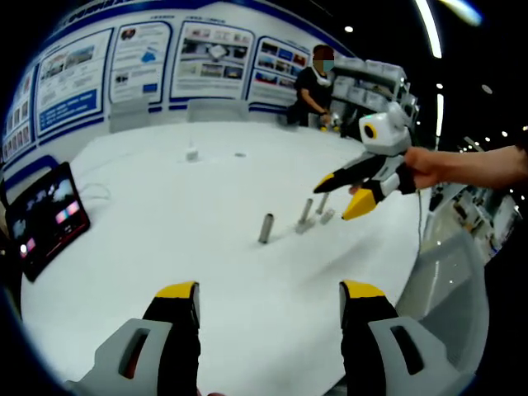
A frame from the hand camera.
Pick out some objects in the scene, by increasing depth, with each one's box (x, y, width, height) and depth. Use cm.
1. metal cylinder: [258, 214, 16, 29], 27.5 cm
2. white chair: [186, 98, 63, 24], 94.9 cm
3. small white box: [335, 57, 30, 14], 180.9 cm
4. small white box: [365, 92, 23, 20], 183.8 cm
5. wall poster: [248, 37, 61, 69], 192.6 cm
6. small white box: [347, 87, 19, 17], 205.4 cm
7. small white box: [332, 76, 24, 22], 217.0 cm

